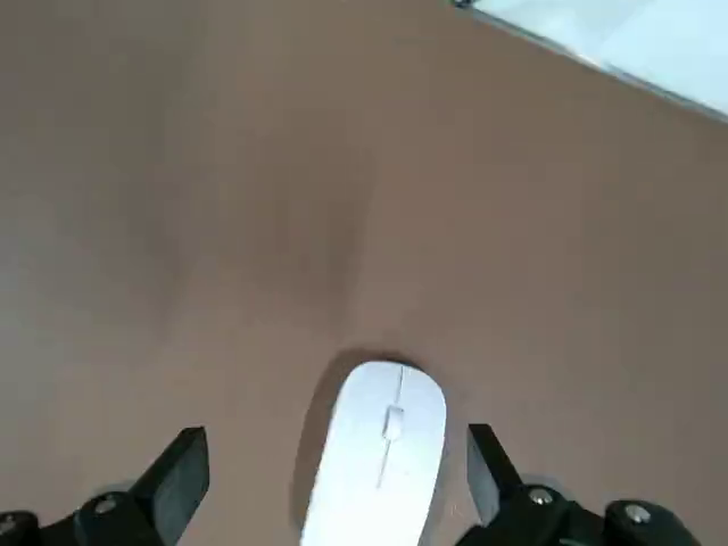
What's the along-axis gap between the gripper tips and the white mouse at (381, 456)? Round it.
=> 5 centimetres
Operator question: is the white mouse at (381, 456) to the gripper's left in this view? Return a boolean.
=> False
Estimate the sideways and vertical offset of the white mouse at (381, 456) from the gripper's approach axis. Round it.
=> 2 centimetres right, then 4 centimetres down
